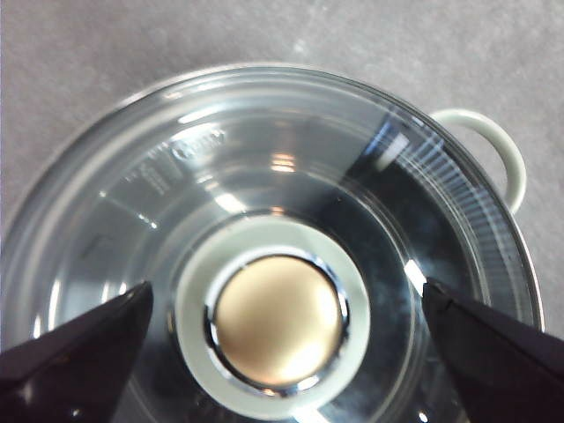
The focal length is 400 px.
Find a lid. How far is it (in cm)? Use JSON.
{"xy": [227, 172], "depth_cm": 22.3}
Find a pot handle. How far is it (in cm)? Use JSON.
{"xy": [474, 121], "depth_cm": 23.1}
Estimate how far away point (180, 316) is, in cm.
14.2
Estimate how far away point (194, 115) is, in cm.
19.8
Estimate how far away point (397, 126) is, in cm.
20.7
